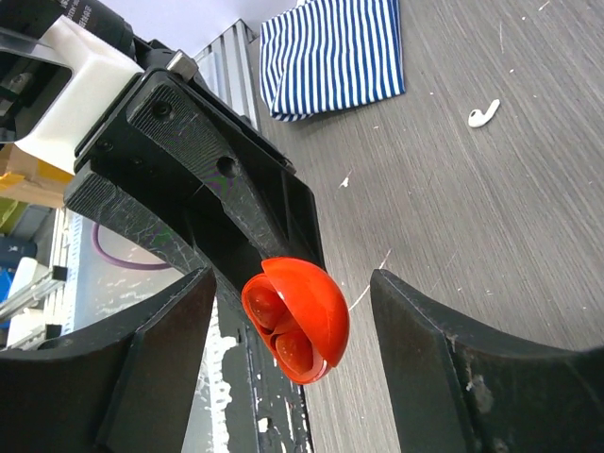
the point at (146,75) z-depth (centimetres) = 14.5
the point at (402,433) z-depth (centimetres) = 10.7
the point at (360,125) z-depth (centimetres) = 42.3
